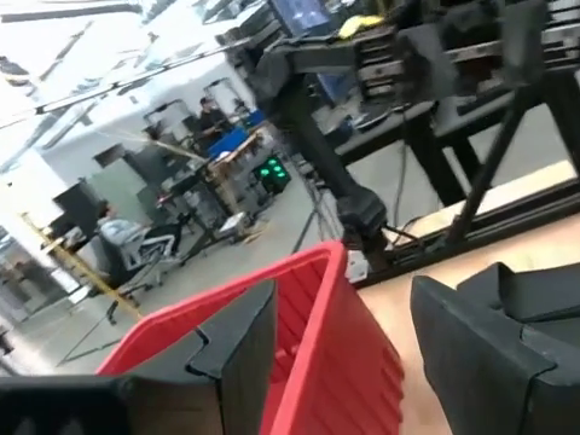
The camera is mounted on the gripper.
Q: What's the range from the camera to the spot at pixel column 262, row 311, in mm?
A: 83 mm
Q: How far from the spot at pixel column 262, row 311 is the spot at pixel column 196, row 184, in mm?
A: 4707 mm
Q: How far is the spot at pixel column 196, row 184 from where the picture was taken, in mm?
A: 4645 mm
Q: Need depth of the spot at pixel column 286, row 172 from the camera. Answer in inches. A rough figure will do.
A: 207 in
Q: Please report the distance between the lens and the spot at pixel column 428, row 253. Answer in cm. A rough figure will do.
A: 69 cm
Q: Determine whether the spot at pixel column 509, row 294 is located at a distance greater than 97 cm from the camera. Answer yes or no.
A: no
